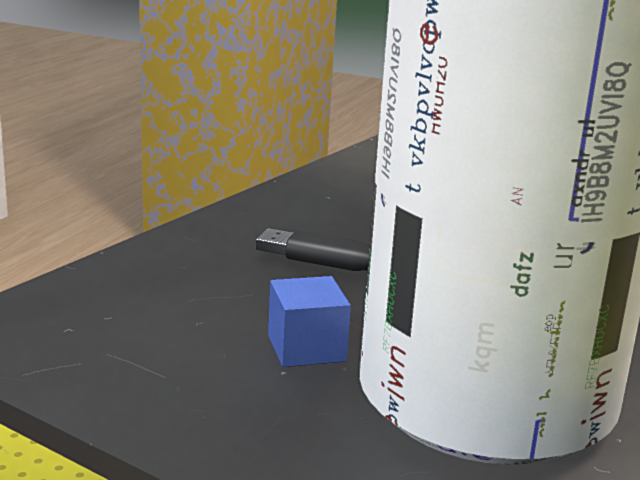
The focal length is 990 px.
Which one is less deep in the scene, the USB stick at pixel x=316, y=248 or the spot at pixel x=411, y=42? The spot at pixel x=411, y=42.
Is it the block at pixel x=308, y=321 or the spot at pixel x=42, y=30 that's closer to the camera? The block at pixel x=308, y=321.
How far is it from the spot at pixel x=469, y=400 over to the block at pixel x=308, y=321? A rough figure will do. 0.06 metres.
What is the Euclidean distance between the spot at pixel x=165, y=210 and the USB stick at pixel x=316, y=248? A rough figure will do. 2.50 metres.
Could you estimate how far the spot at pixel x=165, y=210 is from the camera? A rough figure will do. 2.82 metres.
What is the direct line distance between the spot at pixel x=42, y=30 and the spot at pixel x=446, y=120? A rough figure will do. 5.75 metres.
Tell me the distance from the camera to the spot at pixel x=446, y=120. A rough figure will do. 0.22 metres.
